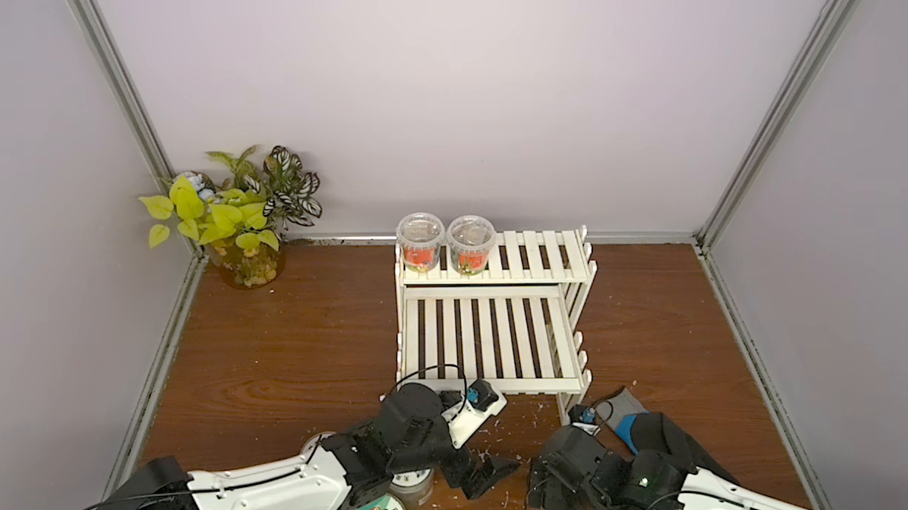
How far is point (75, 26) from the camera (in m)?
0.861
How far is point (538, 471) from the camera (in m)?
0.746
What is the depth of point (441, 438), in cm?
71.2
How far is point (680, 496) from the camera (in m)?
0.543
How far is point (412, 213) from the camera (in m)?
0.785
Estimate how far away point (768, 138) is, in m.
1.023
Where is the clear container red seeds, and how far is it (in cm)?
(421, 234), 76.8 cm
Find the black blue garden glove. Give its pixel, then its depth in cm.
(653, 433), 92.3 cm
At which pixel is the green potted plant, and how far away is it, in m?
(240, 218), 0.978 m
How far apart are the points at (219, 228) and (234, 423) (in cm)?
34.9
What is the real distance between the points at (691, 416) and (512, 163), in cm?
58.6
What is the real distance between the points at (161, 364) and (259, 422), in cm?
28.9
